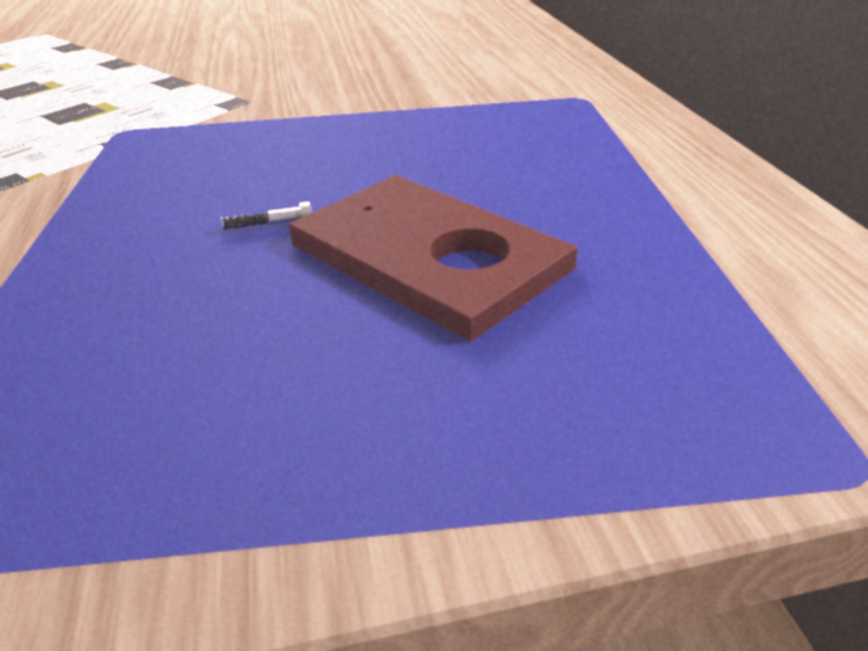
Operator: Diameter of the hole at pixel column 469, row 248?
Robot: Approx. 31 mm.
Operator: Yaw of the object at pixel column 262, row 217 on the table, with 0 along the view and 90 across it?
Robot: Approx. 80°.
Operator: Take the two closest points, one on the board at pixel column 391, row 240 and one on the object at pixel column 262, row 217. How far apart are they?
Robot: Approx. 6 mm.
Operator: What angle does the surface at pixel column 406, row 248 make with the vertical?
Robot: Approx. 90°.
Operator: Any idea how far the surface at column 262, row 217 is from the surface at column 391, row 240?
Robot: Approx. 67 mm.
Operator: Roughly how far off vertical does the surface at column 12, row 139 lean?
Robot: Approx. 90°.
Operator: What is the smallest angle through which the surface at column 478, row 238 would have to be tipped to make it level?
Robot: Approx. 90°.
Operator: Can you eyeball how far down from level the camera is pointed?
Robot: Approx. 37°.
